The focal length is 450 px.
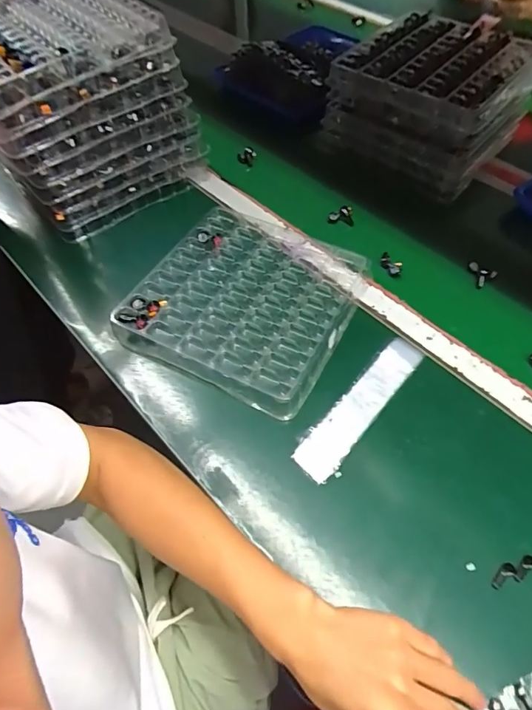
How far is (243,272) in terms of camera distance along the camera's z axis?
0.598 meters

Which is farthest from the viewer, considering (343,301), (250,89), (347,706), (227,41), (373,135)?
(227,41)

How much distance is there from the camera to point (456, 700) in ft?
1.059

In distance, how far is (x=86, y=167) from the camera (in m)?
0.606

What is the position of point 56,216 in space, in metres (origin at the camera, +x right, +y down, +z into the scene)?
(-0.295, -0.195, 0.632)

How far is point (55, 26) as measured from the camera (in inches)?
21.55

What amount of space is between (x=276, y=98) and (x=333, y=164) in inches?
7.65

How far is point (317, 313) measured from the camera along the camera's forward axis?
559 millimetres

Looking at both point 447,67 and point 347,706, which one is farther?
point 447,67

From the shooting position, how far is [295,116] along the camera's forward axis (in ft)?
2.979

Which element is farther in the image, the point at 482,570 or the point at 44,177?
the point at 44,177

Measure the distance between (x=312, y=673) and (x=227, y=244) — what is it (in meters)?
0.496

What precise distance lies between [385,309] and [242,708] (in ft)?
1.640

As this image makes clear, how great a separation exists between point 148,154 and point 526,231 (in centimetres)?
62.4

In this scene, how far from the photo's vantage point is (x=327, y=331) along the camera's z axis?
1.798ft

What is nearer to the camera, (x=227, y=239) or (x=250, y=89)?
(x=227, y=239)

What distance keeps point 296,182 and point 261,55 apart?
27.9 centimetres

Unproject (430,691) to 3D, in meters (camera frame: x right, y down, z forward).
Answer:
(0.117, 0.239, 0.318)

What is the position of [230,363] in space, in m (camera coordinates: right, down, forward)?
(-0.040, 0.010, 0.514)

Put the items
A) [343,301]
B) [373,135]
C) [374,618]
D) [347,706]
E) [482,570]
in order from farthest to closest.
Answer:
[373,135]
[343,301]
[482,570]
[374,618]
[347,706]

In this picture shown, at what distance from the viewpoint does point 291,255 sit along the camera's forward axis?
0.623m

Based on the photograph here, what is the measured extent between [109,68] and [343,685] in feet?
2.228

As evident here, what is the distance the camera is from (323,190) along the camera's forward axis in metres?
0.702
